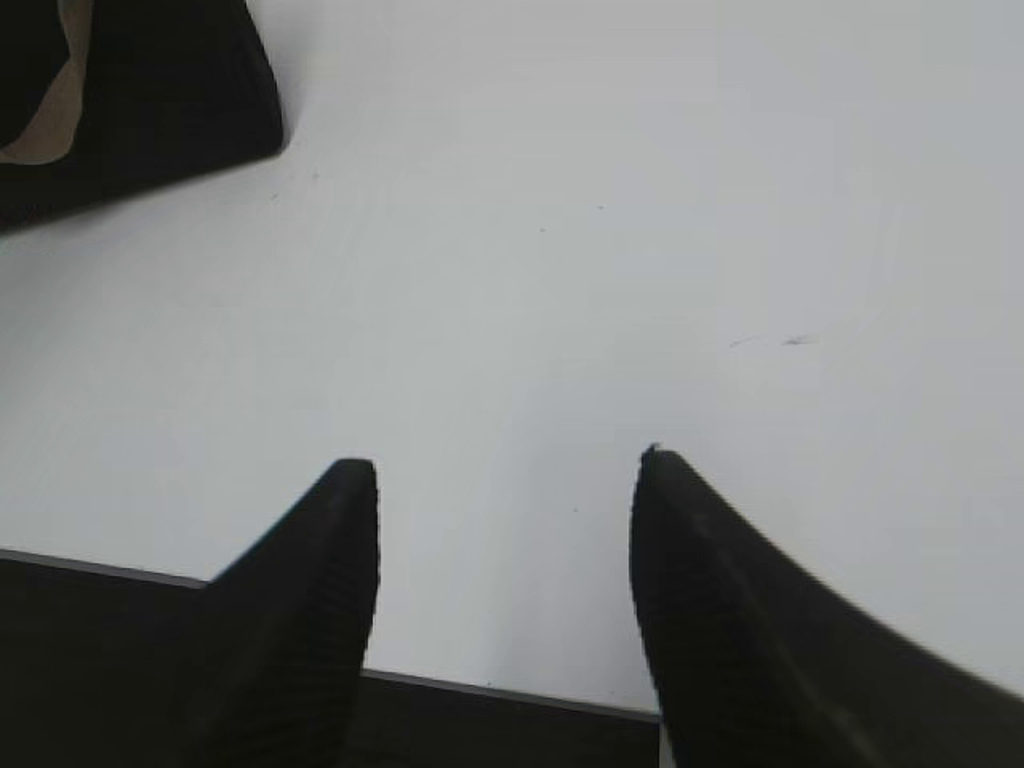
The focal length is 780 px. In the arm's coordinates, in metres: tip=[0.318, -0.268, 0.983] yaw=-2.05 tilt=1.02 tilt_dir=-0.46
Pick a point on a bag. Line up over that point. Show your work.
Bag: pixel (146, 98)
Spot straight below the gripper: (510, 740)
Offset right in the picture ≈ -0.186 m
Offset up in the picture ≈ 0.297 m
Picture right, in the arm's axes = (cos(yaw), sin(yaw)) = (cos(-2.05), sin(-2.05)) = (-0.461, -0.887)
Picture up, in the arm's axes = (-sin(yaw), cos(yaw)) = (0.887, -0.461)
Move = offset right * picture right + offset up * picture up = -0.186 * (-0.461, -0.887) + 0.297 * (0.887, -0.461) = (0.349, 0.028) m
New position = tip + move = (0.318, -0.268) + (0.349, 0.028) = (0.667, -0.240) m
Distance to move = sqrt(0.349^2 + 0.028^2) = 0.350 m
Lined up before the move (within 0.02 m)? 0.350 >= 0.02, so no
